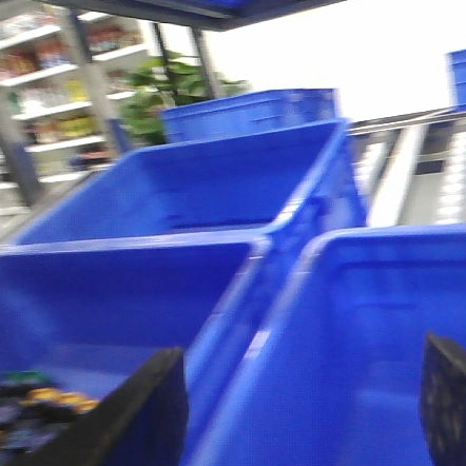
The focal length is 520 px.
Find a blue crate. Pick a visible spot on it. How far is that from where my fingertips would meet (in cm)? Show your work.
Where the fingertips would meet: pixel (305, 381), depth ≈ 11.7 cm
Blue crate: pixel (251, 113), depth ≈ 160.5 cm
Forward = object depth − fingertip depth = 160.5 − 11.7 = 148.8 cm
Right of the fingertips ≈ -12.8 cm
Down from the fingertips ≈ -41.9 cm
Straight-line distance = √(forward² + right² + down²) = √(148.8² + (-12.8)² + (-41.9)²) = 155.1 cm
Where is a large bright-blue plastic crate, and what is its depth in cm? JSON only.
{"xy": [317, 424], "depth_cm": 43.2}
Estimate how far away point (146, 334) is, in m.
0.668
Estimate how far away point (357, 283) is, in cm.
49.9
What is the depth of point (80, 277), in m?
0.644
